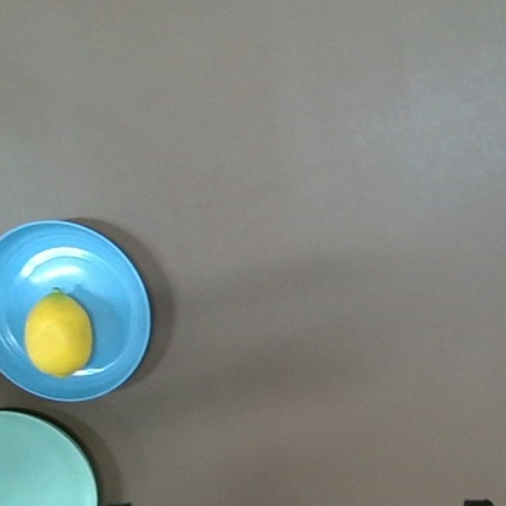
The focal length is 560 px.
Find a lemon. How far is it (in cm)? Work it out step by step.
Location: (56, 332)
Endpoints: (32, 309), (86, 363)
Apparent span = √((86 − 32)² + (363 − 309)²) = 76 px
True span ≈ 7.4 cm
Distance = focal length × true span ÷ apparent span = 560 × 7.4 ÷ 76 = 54.5 cm
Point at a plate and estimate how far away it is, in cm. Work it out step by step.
Location: (41, 257)
Endpoints: (60, 221), (60, 400)
Apparent span = 400 − 221 = 179 px
True span ≈ 19.4 cm
Distance = focal length × true span ÷ apparent span = 560 × 19.4 ÷ 179 = 60.7 cm
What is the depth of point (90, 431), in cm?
63.7
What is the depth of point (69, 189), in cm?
58.6
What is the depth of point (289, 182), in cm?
57.1
